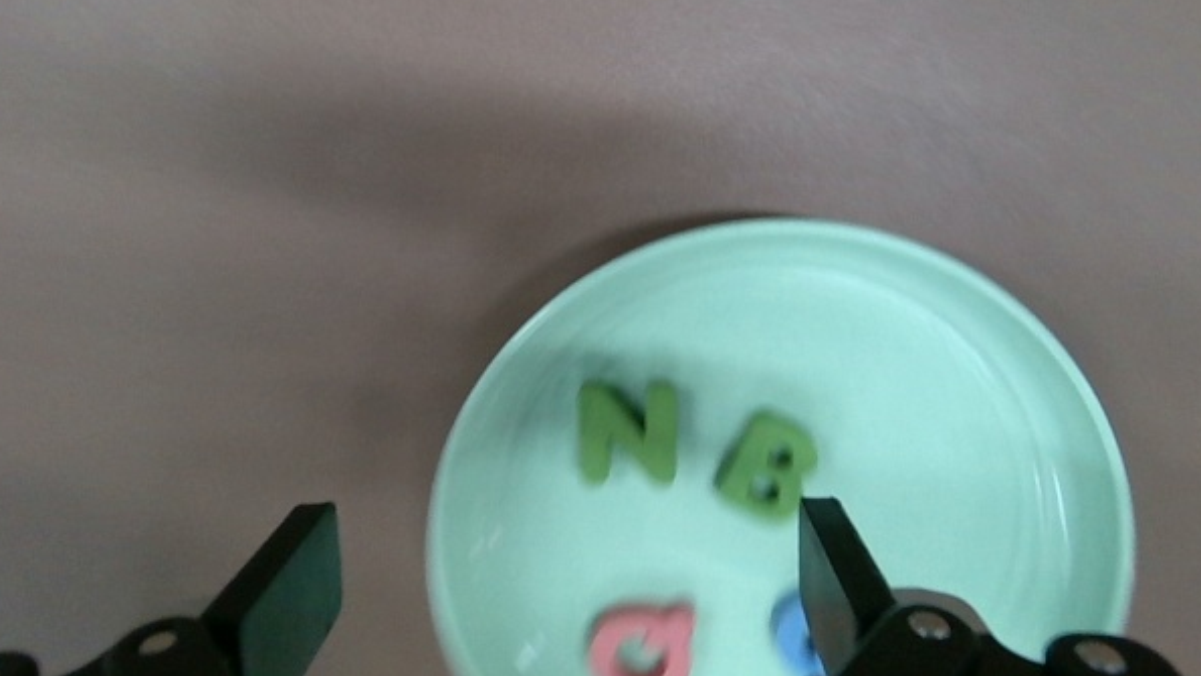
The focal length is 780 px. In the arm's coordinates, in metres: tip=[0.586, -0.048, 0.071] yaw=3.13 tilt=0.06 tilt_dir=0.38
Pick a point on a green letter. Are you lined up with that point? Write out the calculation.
Green letter: at (612, 422)
Where the gripper would land: (593, 399)
Gap right in the picture ~ 0.005 m
Gap up in the picture ~ -0.007 m
Picture right, in the arm's axes = (cos(yaw), sin(yaw)) = (cos(3.13), sin(3.13)) = (-1.000, 0.012)
Picture up, in the arm's axes = (-sin(yaw), cos(yaw)) = (-0.012, -1.000)
Move = gap right * picture right + gap up * picture up = 0.005 * (-1.000, 0.012) + (-0.007) * (-0.012, -1.000) = (-0.005, 0.007) m
New position = tip + move = (0.586, -0.048) + (-0.005, 0.007) = (0.581, -0.041) m
Distance to move = sqrt((-0.005)**2 + 0.007**2) = 0.009 m
Lined up (within 0.02 m)? 0.009 < 0.02, so yes
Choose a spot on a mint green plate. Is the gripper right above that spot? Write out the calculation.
Mint green plate: at (967, 453)
Where the gripper would land: (593, 399)
Gap right in the picture ~ 0.111 m
Gap up in the picture ~ -0.018 m
Picture right, in the arm's axes = (cos(yaw), sin(yaw)) = (cos(3.13), sin(3.13)) = (-1.000, 0.012)
Picture up, in the arm's axes = (-sin(yaw), cos(yaw)) = (-0.012, -1.000)
Move = gap right * picture right + gap up * picture up = 0.111 * (-1.000, 0.012) + (-0.018) * (-0.012, -1.000) = (-0.111, 0.019) m
New position = tip + move = (0.586, -0.048) + (-0.111, 0.019) = (0.475, -0.029) m
Distance to move = sqrt((-0.111)**2 + 0.019**2) = 0.113 m
Lined up (within 0.02 m)? 0.113 >= 0.02, so no
